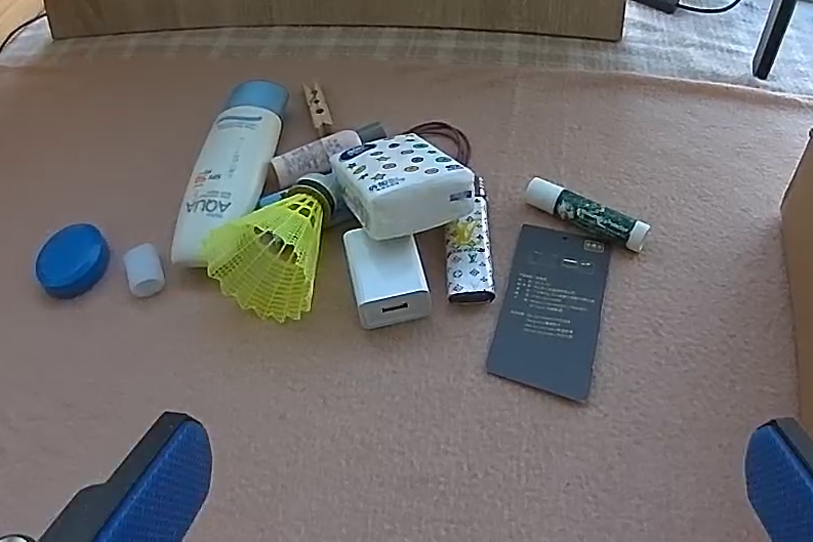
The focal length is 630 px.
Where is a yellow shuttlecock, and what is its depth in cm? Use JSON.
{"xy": [265, 258], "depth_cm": 28.9}
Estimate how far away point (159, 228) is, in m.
0.349
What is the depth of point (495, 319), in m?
0.307
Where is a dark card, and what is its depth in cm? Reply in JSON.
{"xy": [543, 346], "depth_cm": 29.4}
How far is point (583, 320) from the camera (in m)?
0.304
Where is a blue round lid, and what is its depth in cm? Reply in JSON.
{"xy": [71, 262], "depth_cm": 31.6}
